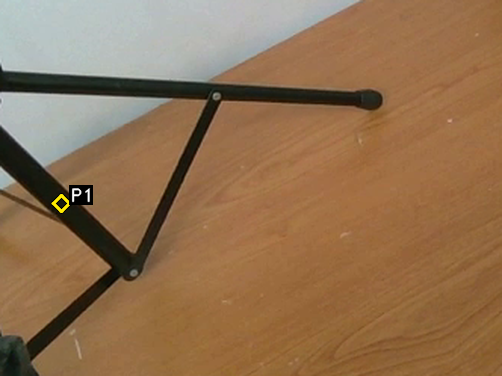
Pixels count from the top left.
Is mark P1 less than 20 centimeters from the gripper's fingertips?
No.
